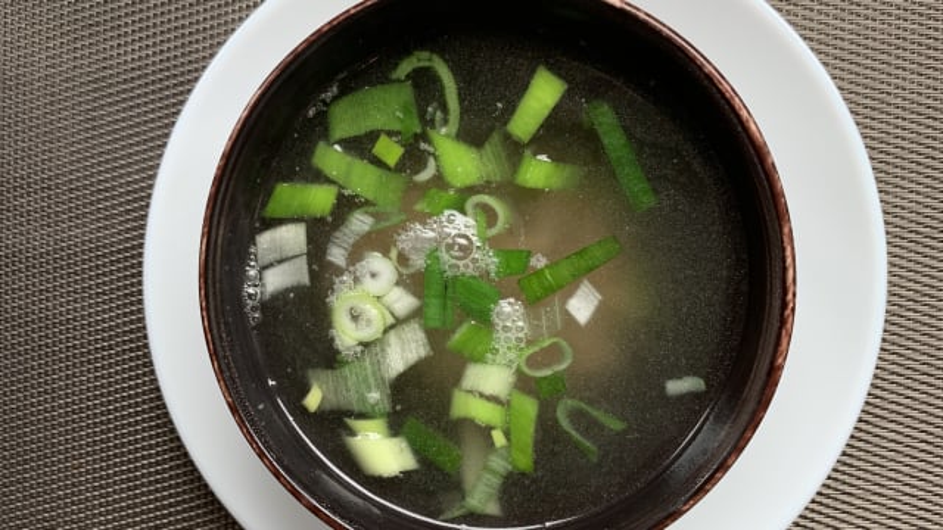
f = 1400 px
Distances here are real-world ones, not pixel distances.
Operator: So how far is point x=626, y=336 from point x=217, y=27? No need to be exact.
Robot: 10 centimetres
Operator: What is the true 3D distance from the chopped green onion at x=621, y=155 to the white scallion piece at x=382, y=455? No need to be exact.
Robot: 7 centimetres
Operator: Point x=217, y=27 is how far from the camera? No need to be exact.
Robot: 28 centimetres
Operator: What is the distance between the camera and the chopped green onion at x=621, y=155? No need to be exact.
Robot: 26 centimetres
Operator: what depth is the white scallion piece at x=382, y=455 at
No need to be exact.
Robot: 26 centimetres
Operator: Is distance camera to point x=626, y=336 smaller than 20 centimetres? Answer yes or no.
Robot: no
